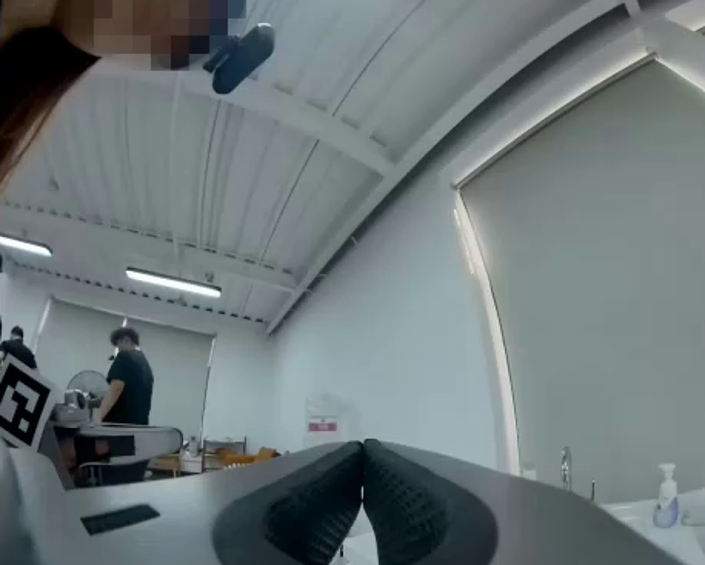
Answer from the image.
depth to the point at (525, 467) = 623 millimeters
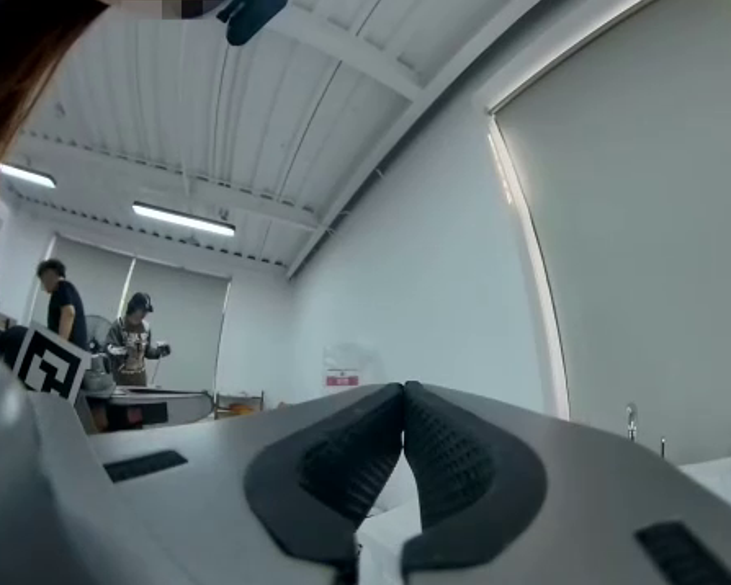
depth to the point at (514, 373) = 782 millimeters
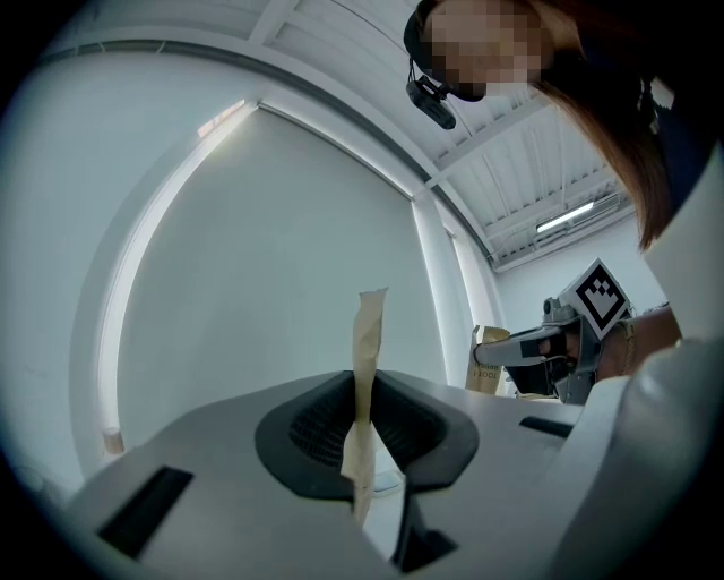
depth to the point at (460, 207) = 2028 millimeters
